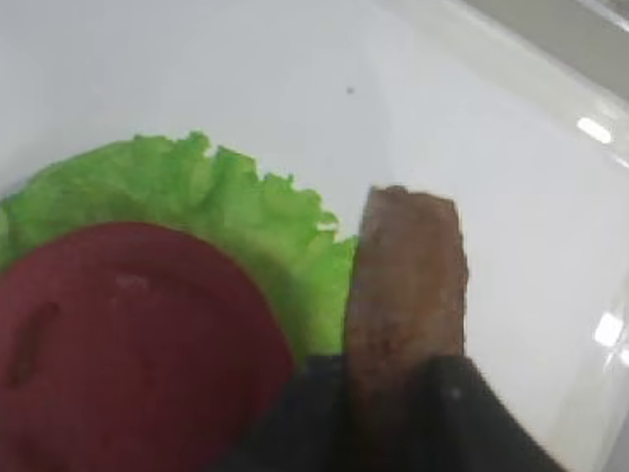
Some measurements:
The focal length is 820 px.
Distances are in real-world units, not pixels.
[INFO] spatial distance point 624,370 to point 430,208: 169 mm
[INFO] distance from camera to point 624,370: 270 mm
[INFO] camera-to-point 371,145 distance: 268 mm
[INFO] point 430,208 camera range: 134 mm
